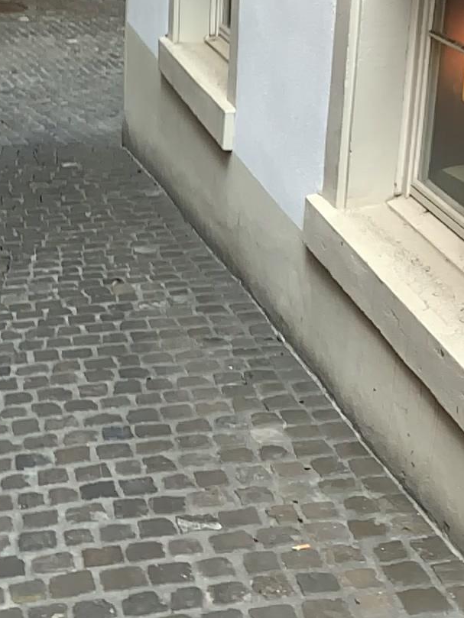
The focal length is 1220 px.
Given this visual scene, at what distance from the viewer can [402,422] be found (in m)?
3.11

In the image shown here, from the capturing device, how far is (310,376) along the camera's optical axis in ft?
12.3

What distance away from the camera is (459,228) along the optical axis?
10.8 ft

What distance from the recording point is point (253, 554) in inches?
110

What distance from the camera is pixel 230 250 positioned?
4.69 meters

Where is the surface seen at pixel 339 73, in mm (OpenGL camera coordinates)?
(305, 667, -3415)

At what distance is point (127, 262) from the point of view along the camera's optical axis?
475 centimetres

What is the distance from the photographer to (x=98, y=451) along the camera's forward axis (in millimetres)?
3294

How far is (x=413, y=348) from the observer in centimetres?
303

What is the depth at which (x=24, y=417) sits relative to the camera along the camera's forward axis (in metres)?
3.49
